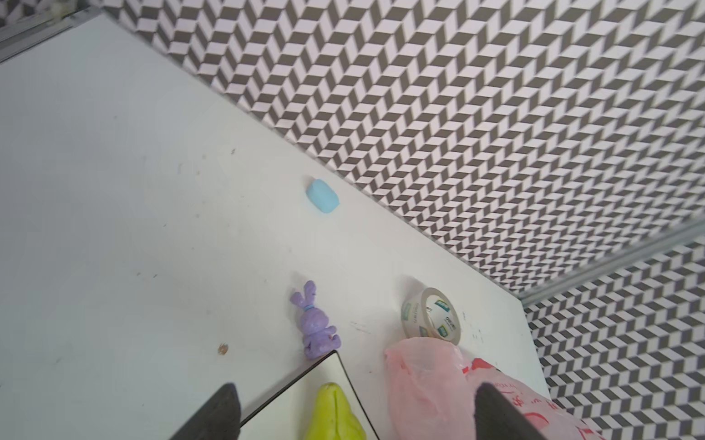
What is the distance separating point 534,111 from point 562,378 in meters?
0.670

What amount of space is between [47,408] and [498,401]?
324 millimetres

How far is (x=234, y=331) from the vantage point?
345mm

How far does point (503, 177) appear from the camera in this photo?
25.29 inches

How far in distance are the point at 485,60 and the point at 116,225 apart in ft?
1.819

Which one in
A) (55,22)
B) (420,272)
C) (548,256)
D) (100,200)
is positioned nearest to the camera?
(100,200)

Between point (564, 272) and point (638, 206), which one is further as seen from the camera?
point (564, 272)

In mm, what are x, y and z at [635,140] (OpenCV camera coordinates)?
(512, -137, 560)

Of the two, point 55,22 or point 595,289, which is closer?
point 55,22

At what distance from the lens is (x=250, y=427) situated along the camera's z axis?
307mm

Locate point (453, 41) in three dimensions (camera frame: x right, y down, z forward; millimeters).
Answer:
(158, -259, 478)

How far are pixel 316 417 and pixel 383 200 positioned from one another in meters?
0.476

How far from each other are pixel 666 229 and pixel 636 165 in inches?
9.15

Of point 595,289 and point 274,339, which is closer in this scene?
point 274,339

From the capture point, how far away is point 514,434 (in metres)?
0.070

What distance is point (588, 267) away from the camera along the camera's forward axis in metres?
0.808

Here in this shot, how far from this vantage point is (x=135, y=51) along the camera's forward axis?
459 mm

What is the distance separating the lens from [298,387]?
356 millimetres

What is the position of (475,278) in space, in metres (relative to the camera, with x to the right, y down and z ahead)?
(0.315, 0.141, 0.784)

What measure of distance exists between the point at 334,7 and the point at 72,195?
406 millimetres

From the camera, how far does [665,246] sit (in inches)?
28.35

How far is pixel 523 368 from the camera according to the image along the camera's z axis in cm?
71.4

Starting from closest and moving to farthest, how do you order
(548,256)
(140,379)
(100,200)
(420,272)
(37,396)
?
(37,396)
(140,379)
(100,200)
(420,272)
(548,256)
